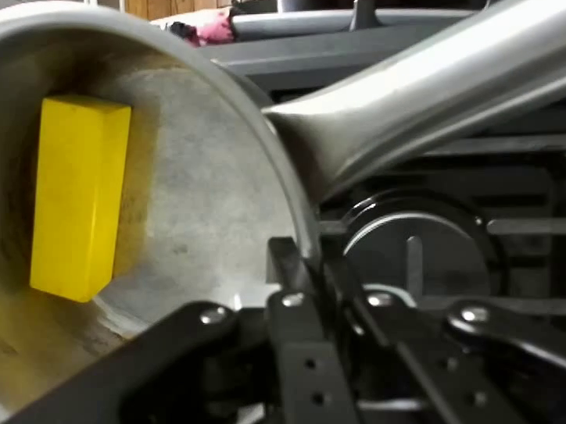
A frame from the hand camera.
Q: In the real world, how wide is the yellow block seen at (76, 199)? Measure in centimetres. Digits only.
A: 3.3
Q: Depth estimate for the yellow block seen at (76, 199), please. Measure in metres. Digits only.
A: 0.218
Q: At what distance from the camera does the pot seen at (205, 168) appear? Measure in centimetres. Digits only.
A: 21.6
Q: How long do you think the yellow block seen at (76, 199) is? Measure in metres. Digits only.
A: 0.081
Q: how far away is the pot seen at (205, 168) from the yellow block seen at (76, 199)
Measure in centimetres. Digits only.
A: 5.1
